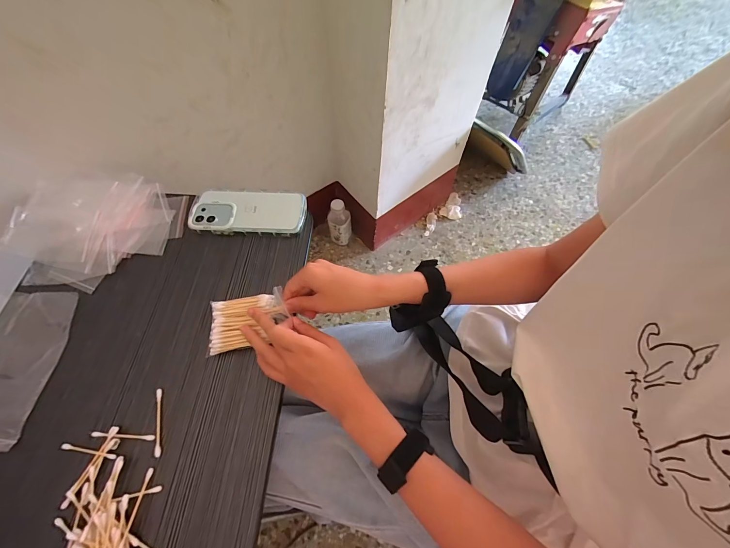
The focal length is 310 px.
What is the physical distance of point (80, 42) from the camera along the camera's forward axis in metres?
0.419

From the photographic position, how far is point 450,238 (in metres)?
1.050

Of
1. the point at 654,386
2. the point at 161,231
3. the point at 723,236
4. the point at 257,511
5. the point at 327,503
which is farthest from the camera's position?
the point at 161,231

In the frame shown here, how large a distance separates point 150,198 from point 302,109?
0.380 metres

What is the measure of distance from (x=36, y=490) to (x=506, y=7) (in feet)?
3.464

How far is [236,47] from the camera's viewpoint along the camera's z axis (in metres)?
0.522

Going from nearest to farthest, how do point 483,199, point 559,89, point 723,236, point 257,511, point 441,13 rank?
point 723,236 → point 257,511 → point 441,13 → point 483,199 → point 559,89

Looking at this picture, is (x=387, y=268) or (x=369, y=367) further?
(x=387, y=268)

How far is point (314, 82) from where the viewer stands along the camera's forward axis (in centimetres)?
66.0

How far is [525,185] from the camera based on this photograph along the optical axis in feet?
3.788

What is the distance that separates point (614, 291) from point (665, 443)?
0.111 m

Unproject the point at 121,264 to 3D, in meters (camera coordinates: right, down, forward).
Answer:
(-0.344, -0.014, 0.439)

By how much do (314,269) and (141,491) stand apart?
0.291 metres

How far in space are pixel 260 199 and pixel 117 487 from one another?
384 millimetres

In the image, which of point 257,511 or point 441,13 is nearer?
point 257,511

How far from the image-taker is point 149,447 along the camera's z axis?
0.339 m

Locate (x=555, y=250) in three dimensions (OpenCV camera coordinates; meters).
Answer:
(0.216, -0.027, 0.352)

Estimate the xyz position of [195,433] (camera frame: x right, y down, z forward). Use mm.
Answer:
(-190, 178, 348)

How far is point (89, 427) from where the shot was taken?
0.347m

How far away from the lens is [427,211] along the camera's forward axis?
3.658 ft

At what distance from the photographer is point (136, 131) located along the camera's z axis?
0.526 meters

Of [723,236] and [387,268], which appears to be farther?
[387,268]

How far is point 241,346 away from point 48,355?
23.8 centimetres
